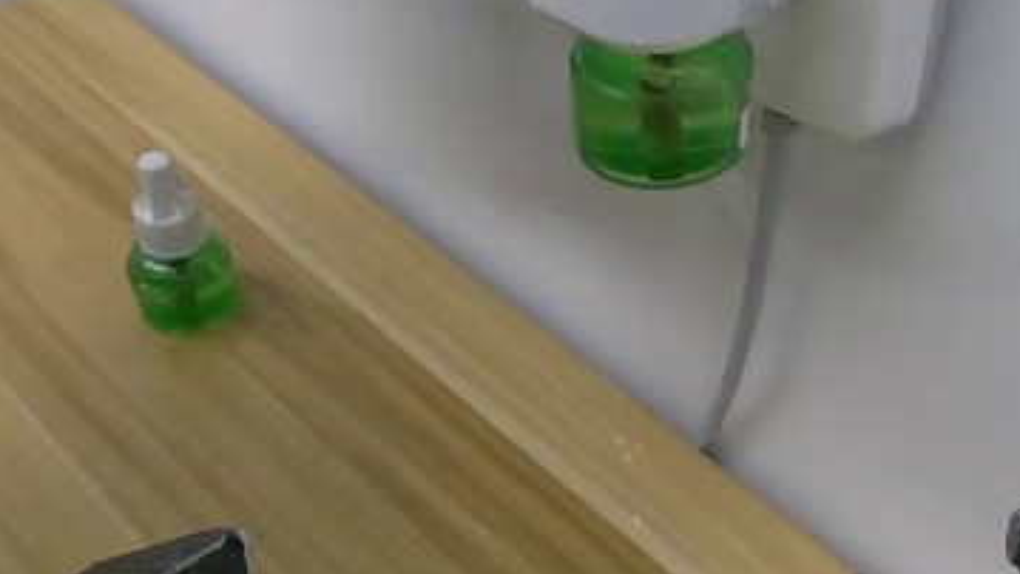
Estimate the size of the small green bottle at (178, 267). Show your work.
Real span: about 6.4 cm
Endpoints: (139, 189), (207, 324)
Span in the image = sqrt((207 - 139)^2 + (324 - 189)^2) = 151 px
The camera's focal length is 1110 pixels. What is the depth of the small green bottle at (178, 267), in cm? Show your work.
Distance = focal length * real span / span in the image = 1110 * 6.4 / 151 = 47.0 cm
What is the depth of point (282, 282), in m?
0.511
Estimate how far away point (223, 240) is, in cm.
52.9
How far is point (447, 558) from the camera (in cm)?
41.5
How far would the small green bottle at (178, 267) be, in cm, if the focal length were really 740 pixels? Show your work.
Distance = focal length * real span / span in the image = 740 * 6.4 / 151 = 31.4 cm
